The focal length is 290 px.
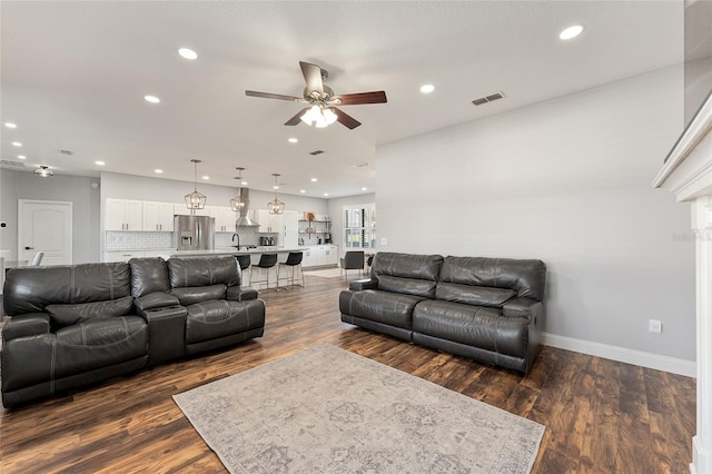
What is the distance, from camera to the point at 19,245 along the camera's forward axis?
6.75 m

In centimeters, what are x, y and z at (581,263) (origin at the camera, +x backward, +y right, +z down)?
(-321, 251, 29)

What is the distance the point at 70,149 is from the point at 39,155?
888 mm

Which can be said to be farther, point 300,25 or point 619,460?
point 300,25

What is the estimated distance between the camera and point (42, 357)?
2209 millimetres

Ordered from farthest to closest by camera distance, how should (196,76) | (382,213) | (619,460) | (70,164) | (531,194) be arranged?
1. (70,164)
2. (382,213)
3. (531,194)
4. (196,76)
5. (619,460)

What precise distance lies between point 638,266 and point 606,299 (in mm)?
442

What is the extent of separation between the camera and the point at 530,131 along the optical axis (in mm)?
3561

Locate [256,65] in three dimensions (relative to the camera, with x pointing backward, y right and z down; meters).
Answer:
(-2.68, -0.93, -1.60)

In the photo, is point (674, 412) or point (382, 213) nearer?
point (674, 412)

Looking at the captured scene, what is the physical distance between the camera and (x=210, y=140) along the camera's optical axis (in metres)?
4.82

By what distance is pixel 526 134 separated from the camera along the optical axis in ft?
11.8

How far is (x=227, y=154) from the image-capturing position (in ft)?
18.3

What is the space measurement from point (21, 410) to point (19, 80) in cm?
311

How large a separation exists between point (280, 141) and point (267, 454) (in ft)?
14.3

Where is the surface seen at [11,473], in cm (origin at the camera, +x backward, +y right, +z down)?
(-156, -187, 129)

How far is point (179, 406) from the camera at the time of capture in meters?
2.18

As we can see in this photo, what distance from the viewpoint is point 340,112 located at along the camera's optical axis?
2.78 m

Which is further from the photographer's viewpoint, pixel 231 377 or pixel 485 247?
pixel 485 247

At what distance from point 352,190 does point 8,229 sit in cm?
872

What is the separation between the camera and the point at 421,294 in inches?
151

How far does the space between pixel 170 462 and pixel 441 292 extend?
3020 millimetres

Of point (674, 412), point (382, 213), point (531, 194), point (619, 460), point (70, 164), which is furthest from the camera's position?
point (70, 164)
